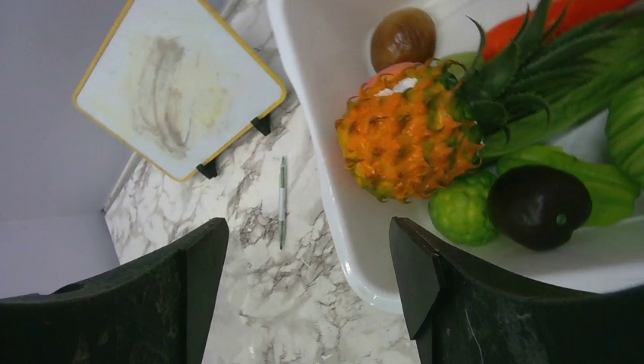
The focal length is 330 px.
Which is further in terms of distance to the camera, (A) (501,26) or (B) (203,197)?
(B) (203,197)

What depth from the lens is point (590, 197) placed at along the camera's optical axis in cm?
22.3

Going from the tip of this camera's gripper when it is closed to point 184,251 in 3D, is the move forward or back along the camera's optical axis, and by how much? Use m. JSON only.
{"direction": "back", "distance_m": 0.047}

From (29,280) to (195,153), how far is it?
20.77 inches

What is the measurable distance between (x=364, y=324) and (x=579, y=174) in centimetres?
29.3

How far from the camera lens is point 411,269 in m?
0.118

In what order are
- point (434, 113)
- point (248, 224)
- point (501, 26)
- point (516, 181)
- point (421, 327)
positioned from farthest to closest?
point (248, 224) → point (501, 26) → point (516, 181) → point (434, 113) → point (421, 327)

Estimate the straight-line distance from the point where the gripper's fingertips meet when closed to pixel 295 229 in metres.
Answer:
0.335

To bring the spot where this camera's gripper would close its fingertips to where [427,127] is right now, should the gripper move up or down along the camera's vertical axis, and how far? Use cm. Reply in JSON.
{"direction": "up", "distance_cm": 5.5}

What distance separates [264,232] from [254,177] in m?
0.089

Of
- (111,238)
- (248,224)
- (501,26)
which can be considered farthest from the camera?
(111,238)

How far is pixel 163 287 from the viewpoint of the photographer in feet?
0.286

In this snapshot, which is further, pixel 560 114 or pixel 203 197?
pixel 203 197

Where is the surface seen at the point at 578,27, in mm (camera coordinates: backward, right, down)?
(-207, 162, -100)

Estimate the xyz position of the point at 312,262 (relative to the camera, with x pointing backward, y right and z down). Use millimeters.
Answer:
(-464, -17, 111)

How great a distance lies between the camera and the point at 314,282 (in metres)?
0.463

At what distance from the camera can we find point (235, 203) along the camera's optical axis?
55.1 centimetres

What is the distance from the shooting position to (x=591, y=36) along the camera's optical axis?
211 millimetres

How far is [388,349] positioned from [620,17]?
1.258ft

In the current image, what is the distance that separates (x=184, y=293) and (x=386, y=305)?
0.576 ft

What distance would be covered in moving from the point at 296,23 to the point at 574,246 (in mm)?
284

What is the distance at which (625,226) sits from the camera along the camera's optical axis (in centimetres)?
23.7

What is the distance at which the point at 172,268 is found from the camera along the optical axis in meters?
0.093

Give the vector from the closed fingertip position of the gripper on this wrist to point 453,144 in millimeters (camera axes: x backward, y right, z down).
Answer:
(-68, 92, -45)

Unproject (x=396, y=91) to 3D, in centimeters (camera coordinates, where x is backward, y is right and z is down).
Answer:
(-22.9, 5.0, -6.5)

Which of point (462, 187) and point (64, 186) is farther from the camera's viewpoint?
point (64, 186)

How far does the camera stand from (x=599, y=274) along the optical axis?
17.1 cm
